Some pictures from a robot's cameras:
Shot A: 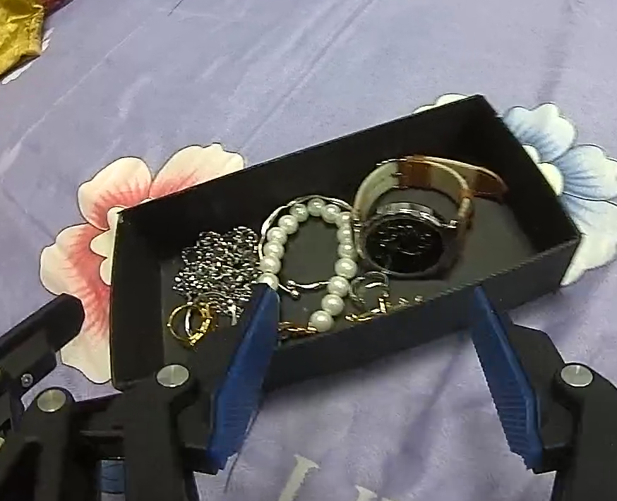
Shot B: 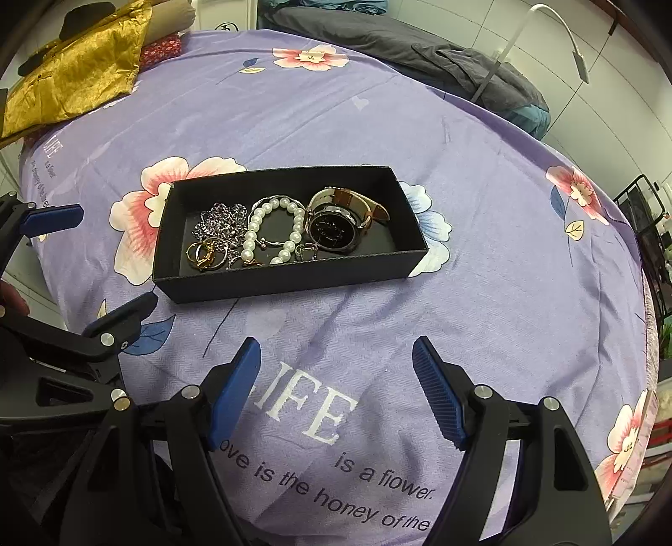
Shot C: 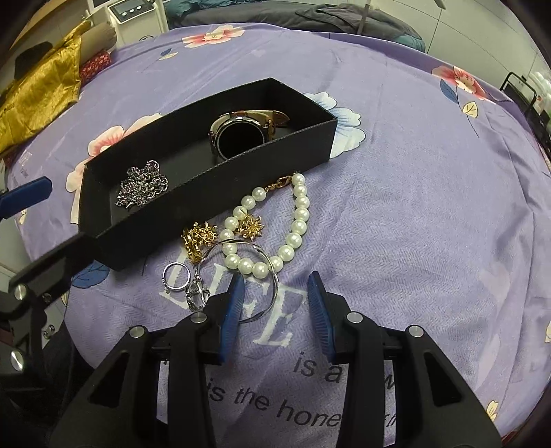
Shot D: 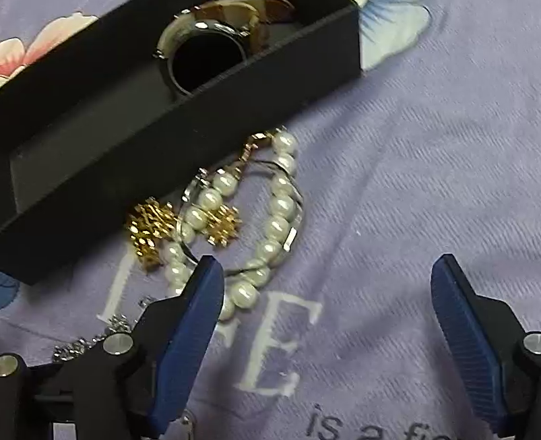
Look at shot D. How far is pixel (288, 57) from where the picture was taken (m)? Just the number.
0.154

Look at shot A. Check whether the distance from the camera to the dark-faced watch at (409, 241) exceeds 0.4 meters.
no

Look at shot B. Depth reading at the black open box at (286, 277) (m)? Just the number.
0.173

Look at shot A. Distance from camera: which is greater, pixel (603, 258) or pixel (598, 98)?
pixel (598, 98)

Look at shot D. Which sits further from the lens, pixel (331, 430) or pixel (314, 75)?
pixel (314, 75)

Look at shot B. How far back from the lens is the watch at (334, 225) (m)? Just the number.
0.199

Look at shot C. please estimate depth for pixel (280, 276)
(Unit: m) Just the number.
0.124

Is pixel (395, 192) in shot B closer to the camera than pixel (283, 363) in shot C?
no

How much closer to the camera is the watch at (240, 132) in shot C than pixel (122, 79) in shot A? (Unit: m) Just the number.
0.203

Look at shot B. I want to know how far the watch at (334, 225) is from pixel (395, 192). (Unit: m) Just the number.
0.065

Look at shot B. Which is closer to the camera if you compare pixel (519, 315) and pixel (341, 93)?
pixel (519, 315)

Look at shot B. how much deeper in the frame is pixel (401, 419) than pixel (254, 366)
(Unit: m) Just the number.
0.047

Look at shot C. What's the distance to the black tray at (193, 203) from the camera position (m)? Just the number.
0.124

